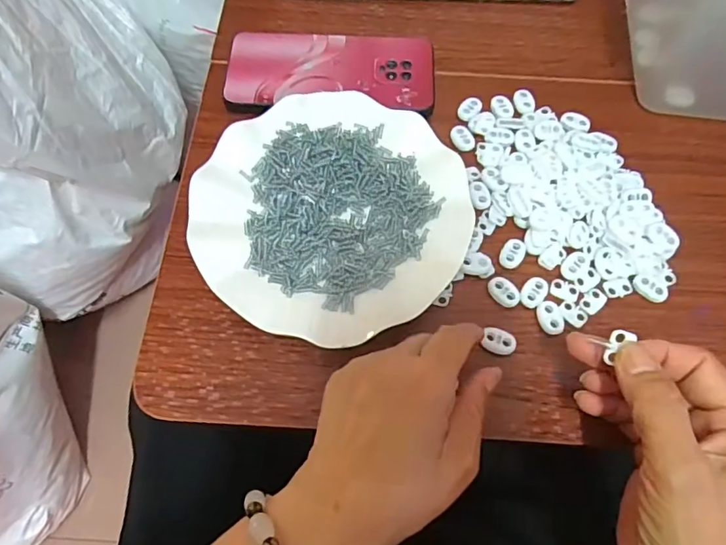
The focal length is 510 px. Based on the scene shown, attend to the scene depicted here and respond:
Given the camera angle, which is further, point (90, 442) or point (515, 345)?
point (90, 442)

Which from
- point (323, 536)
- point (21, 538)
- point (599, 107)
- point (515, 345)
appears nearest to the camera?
point (323, 536)

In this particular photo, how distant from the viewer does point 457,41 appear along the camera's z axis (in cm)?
44.7

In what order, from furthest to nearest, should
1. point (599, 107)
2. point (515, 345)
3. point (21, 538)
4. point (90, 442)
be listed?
point (90, 442), point (21, 538), point (599, 107), point (515, 345)

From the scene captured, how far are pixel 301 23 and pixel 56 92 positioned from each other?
0.928 feet

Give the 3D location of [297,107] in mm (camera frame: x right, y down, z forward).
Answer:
(-48, -122, 376)

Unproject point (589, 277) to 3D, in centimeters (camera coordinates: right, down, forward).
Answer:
(15.3, 0.3, 34.4)

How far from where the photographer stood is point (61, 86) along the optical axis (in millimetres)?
543

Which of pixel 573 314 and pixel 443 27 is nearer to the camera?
pixel 573 314

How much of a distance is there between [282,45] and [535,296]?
11.13 inches

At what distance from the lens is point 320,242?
0.345m

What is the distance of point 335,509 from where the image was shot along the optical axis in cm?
22.5

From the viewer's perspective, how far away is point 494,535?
389 millimetres

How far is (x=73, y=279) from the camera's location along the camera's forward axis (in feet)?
2.155

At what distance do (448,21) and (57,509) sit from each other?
785mm

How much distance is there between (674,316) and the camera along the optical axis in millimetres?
334

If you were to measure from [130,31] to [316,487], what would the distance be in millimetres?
625

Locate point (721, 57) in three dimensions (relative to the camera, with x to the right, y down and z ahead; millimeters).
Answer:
(293, -176, 415)

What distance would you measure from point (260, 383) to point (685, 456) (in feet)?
0.741

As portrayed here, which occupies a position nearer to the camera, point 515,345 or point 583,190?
point 515,345

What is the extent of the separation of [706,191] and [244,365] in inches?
14.05

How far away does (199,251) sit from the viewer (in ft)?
1.070

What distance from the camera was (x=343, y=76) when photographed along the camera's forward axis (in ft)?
1.325
